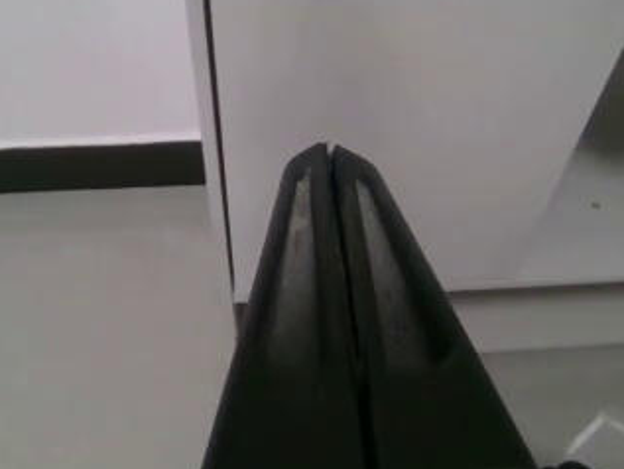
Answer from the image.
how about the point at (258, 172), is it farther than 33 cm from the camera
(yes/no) yes
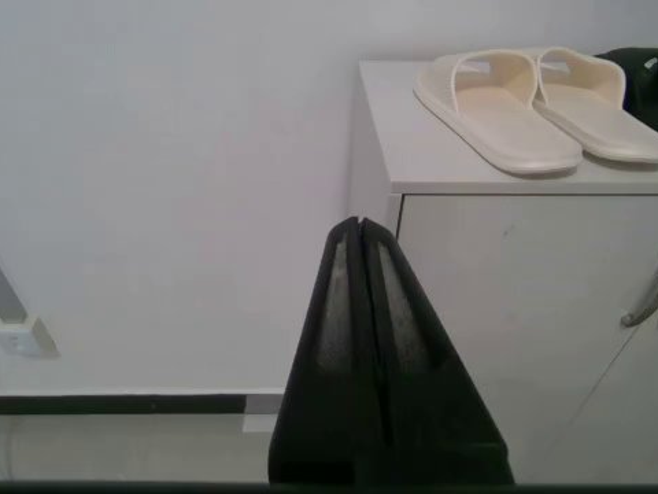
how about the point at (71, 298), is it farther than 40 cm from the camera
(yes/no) yes
